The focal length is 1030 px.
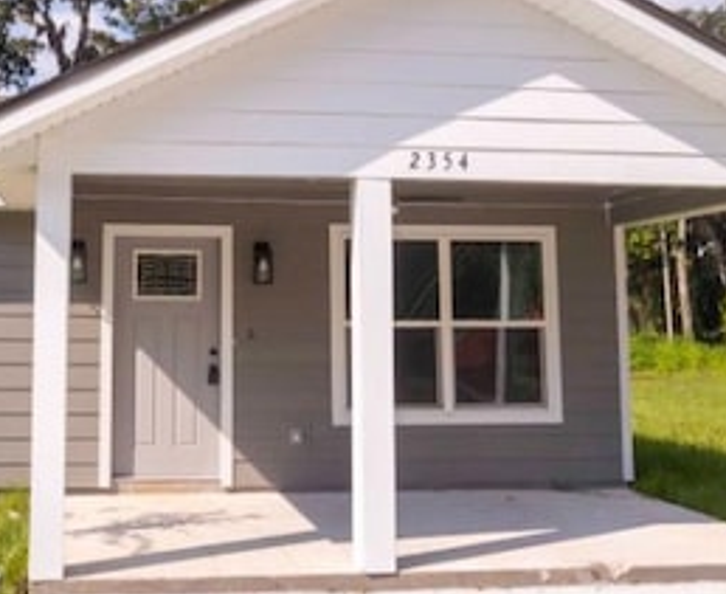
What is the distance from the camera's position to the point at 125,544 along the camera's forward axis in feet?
20.9

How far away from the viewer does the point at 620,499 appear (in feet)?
27.0

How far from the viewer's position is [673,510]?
7814 millimetres

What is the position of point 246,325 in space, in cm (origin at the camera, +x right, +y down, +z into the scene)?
(-95, 22, 833)

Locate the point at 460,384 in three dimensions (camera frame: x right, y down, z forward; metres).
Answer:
(0.81, 0.72, 8.68)

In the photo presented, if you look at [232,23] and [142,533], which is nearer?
[232,23]

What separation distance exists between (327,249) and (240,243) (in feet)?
2.36

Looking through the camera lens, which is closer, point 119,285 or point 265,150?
point 265,150

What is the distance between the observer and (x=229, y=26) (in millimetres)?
5399

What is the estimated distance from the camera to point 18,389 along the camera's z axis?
28.1ft

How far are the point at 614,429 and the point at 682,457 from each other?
2.29m

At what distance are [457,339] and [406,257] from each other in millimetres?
806

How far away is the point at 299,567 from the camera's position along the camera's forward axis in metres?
5.84

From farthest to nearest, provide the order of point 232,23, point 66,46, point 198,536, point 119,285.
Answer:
point 66,46 → point 119,285 → point 198,536 → point 232,23

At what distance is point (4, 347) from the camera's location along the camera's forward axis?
8.52m

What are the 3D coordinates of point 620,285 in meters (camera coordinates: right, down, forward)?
(2.23, -0.11, 8.98)

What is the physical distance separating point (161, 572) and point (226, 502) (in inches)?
86.7

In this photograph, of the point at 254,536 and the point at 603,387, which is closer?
the point at 254,536

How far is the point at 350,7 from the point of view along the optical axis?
19.0 feet

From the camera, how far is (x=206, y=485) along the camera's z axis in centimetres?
834

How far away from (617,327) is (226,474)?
3.53 m

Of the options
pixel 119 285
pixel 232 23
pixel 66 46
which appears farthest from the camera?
pixel 66 46

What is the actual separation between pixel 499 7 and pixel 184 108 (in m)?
1.93
